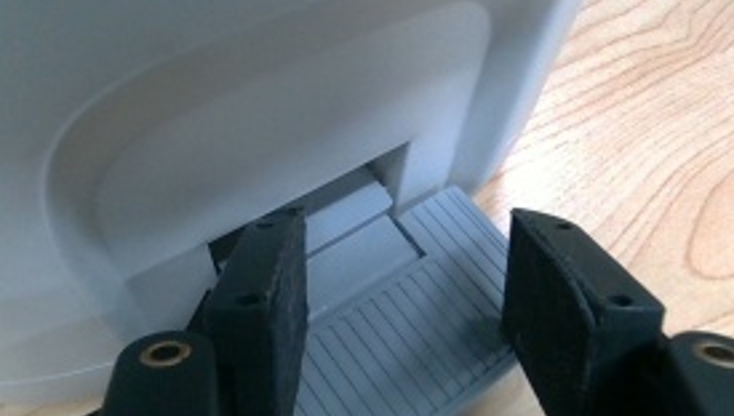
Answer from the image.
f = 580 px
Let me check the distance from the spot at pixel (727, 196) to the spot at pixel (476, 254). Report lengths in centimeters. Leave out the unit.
8
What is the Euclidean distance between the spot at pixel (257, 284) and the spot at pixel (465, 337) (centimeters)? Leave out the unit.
4
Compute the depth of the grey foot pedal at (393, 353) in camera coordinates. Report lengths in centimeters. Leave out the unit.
9
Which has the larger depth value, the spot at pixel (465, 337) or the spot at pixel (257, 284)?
spot at pixel (465, 337)
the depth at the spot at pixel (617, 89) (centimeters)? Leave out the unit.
17
